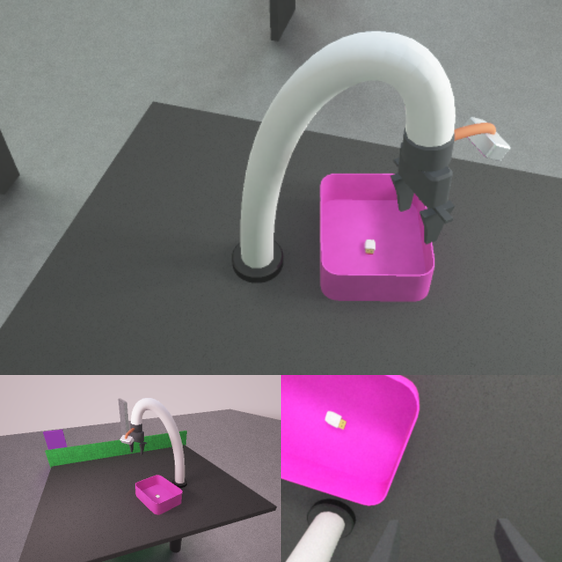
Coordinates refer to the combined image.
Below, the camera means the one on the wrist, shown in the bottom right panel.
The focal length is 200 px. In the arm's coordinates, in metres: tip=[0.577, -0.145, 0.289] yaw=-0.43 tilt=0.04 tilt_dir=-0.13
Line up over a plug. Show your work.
Plug: at (336, 420)
Where the gripper would land: (430, 431)
Error right in the image: about -0.143 m
Error up in the image: about 0.025 m
Image right, in the arm's axes = (cos(yaw), sin(yaw)) = (cos(-0.43), sin(-0.43)) = (0.909, -0.417)
Image up, in the arm's axes = (-sin(yaw), cos(yaw)) = (0.417, 0.909)
Move = error right * image right + error up * image up = -0.143 * (0.909, -0.417) + 0.025 * (0.417, 0.909) = (-0.120, 0.082) m
Goal = tip + move = (0.577, -0.145) + (-0.120, 0.082) = (0.457, -0.063) m
Length of the move = sqrt((-0.120)^2 + 0.082^2) = 0.145 m
Lined up before moving (within 0.02 m)? 0.145 >= 0.02, so no
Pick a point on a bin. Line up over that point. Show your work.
Bin: at (294, 400)
Where the gripper would land: (430, 431)
Error right in the image: about -0.199 m
Error up in the image: about 0.053 m
Image right, in the arm's axes = (cos(yaw), sin(yaw)) = (cos(-0.43), sin(-0.43)) = (0.909, -0.417)
Image up, in the arm's axes = (-sin(yaw), cos(yaw)) = (0.417, 0.909)
Move = error right * image right + error up * image up = -0.199 * (0.909, -0.417) + 0.053 * (0.417, 0.909) = (-0.159, 0.131) m
Goal = tip + move = (0.577, -0.145) + (-0.159, 0.131) = (0.418, -0.014) m
Length of the move = sqrt((-0.159)^2 + 0.131^2) = 0.206 m
Lined up before moving (within 0.02 m)? 0.206 >= 0.02, so no
